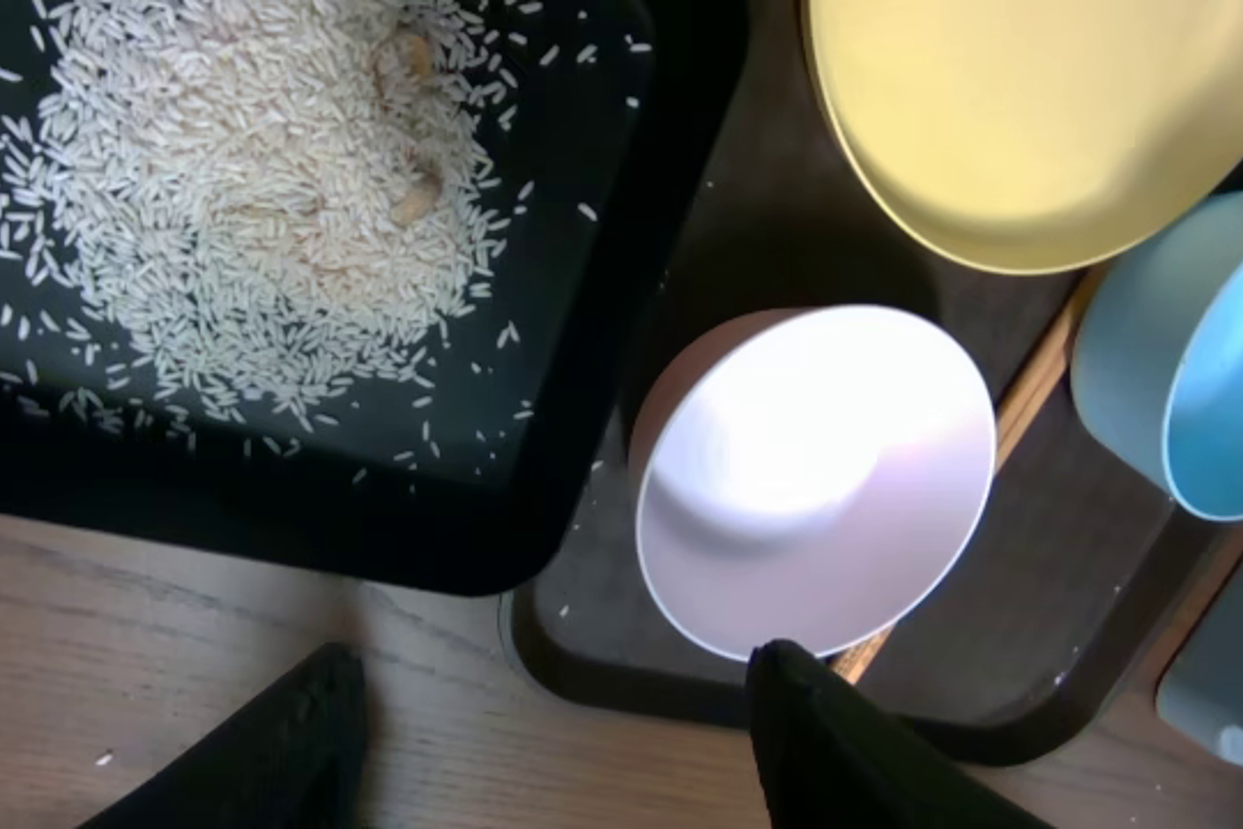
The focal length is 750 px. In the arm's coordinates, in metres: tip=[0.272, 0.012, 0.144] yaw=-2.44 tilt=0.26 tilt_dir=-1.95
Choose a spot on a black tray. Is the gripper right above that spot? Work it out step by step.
Black tray: at (450, 528)
Going straight down, the gripper lands at: (438, 366)
Offset right in the image ~ 0.001 m
Offset up in the image ~ -0.053 m
Image right, in the arm's axes = (cos(yaw), sin(yaw)) = (cos(-2.44), sin(-2.44)) = (-0.764, -0.645)
Image up, in the arm's axes = (-sin(yaw), cos(yaw)) = (0.645, -0.764)
Move = offset right * image right + offset up * image up = 0.001 * (-0.764, -0.645) + (-0.053) * (0.645, -0.764) = (-0.035, 0.040) m
New position = tip + move = (0.272, 0.012) + (-0.035, 0.040) = (0.237, 0.052) m
Distance to move = sqrt((-0.035)**2 + 0.040**2) = 0.053 m
Lined up (within 0.02 m)? 0.053 >= 0.02, so no
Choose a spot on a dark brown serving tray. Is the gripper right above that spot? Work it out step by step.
Dark brown serving tray: at (1002, 659)
Going straight down, the gripper lands at: (438, 366)
Offset right in the image ~ 0.247 m
Offset up in the image ~ -0.150 m
Image right, in the arm's axes = (cos(yaw), sin(yaw)) = (cos(-2.44), sin(-2.44)) = (-0.764, -0.645)
Image up, in the arm's axes = (-sin(yaw), cos(yaw)) = (0.645, -0.764)
Move = offset right * image right + offset up * image up = 0.247 * (-0.764, -0.645) + (-0.150) * (0.645, -0.764) = (-0.285, -0.045) m
New position = tip + move = (0.272, 0.012) + (-0.285, -0.045) = (-0.013, -0.033) m
Distance to move = sqrt((-0.285)**2 + (-0.045)**2) = 0.289 m
Lined up (within 0.02 m)? 0.289 >= 0.02, so no
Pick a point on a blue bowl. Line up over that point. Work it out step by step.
Blue bowl: at (1177, 360)
Going straight down, the gripper lands at: (438, 366)
Offset right in the image ~ 0.220 m
Offset up in the image ~ 0.006 m
Image right, in the arm's axes = (cos(yaw), sin(yaw)) = (cos(-2.44), sin(-2.44)) = (-0.764, -0.645)
Image up, in the arm's axes = (-sin(yaw), cos(yaw)) = (0.645, -0.764)
Move = offset right * image right + offset up * image up = 0.220 * (-0.764, -0.645) + 0.006 * (0.645, -0.764) = (-0.164, -0.146) m
New position = tip + move = (0.272, 0.012) + (-0.164, -0.146) = (0.108, -0.134) m
Distance to move = sqrt((-0.164)**2 + (-0.146)**2) = 0.220 m
Already lined up (within 0.02 m)? 0.220 >= 0.02, so no
